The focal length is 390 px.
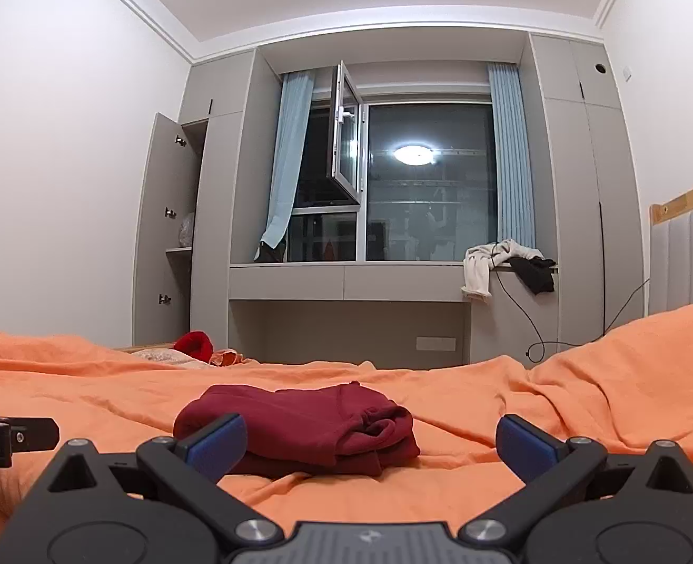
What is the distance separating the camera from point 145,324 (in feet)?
7.17

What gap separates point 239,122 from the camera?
2.33 metres

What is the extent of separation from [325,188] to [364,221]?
40.3 centimetres

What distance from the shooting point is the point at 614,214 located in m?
1.78

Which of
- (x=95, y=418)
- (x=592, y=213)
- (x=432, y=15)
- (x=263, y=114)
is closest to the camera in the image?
(x=95, y=418)

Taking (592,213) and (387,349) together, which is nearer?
(592,213)

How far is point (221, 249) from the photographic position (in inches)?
88.73

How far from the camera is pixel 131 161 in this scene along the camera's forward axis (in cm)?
206.2

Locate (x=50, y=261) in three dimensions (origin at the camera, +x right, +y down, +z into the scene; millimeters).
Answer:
(-1471, -147, 1538)

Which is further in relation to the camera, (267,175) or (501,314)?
(267,175)

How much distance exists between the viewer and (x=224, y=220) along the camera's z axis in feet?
7.45

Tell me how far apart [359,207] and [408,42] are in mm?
1263

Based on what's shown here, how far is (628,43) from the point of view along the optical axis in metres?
1.53

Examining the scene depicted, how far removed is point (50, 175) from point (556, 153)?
2.67 meters

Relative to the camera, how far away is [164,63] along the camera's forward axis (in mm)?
2225

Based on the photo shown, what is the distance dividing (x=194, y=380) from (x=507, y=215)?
219.3 centimetres

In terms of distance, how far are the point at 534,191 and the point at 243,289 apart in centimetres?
189.5

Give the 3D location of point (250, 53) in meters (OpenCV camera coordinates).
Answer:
(-0.698, -1.637, 2.392)

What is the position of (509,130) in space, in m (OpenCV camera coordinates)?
(1.096, -1.073, 2.397)

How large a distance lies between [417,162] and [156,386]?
104.79 inches

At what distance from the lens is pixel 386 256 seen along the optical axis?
287.1 cm

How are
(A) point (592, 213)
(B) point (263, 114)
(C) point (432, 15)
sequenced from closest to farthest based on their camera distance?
(A) point (592, 213), (C) point (432, 15), (B) point (263, 114)

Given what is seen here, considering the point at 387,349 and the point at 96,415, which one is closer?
the point at 96,415
